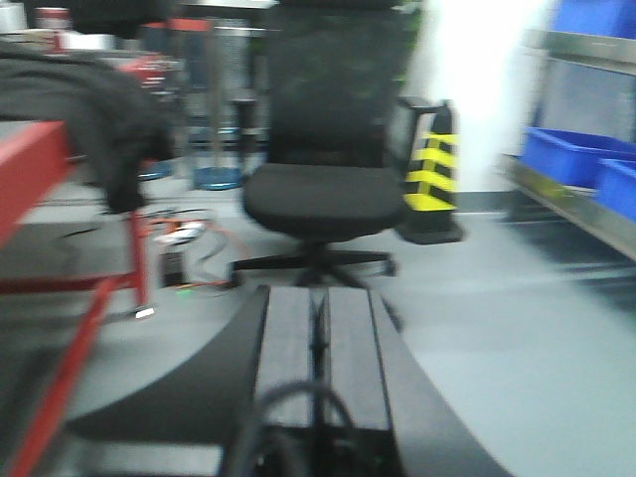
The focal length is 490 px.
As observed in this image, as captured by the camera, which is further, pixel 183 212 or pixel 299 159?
pixel 183 212

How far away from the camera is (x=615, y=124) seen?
2.38 metres

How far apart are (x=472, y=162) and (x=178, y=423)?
97.88 inches

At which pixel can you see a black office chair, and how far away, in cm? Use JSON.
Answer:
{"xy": [323, 194], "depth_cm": 141.5}

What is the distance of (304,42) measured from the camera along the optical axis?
1.59 meters

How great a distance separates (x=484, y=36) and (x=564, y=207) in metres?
0.83

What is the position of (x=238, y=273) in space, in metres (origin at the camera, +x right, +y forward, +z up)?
(-0.240, 1.784, -0.215)

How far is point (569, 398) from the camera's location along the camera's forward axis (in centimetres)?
134.4

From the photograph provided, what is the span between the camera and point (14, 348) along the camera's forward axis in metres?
1.41

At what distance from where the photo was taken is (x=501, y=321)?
5.436 ft

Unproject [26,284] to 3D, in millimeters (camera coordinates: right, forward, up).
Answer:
(-833, 1482, -211)

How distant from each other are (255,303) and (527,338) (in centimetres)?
168.3

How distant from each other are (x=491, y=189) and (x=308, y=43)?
1.33 metres

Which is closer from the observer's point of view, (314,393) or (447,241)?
(314,393)

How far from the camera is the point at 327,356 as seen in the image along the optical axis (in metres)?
0.09

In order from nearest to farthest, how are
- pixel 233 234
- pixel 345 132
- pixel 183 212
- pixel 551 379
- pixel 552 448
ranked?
pixel 552 448 → pixel 551 379 → pixel 345 132 → pixel 233 234 → pixel 183 212

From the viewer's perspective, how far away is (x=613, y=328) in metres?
1.65

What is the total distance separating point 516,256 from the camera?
207.6cm
